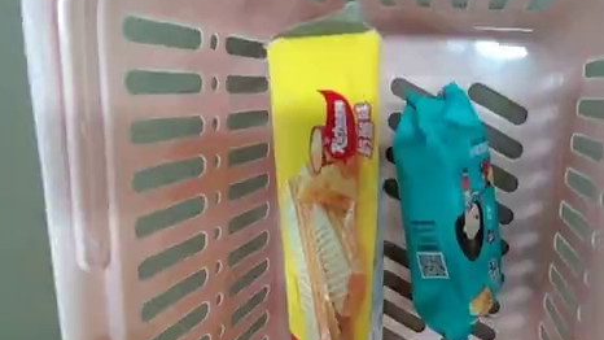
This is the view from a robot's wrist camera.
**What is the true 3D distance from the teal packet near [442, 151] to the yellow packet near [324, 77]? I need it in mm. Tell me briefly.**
distance from the teal packet near [442, 151] to the yellow packet near [324, 77] is roughly 119 mm

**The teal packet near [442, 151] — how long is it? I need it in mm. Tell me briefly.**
At full length, the teal packet near [442, 151] measures close to 118 mm.

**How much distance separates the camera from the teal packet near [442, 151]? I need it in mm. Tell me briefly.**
The distance between the lens and the teal packet near [442, 151] is 229 mm.

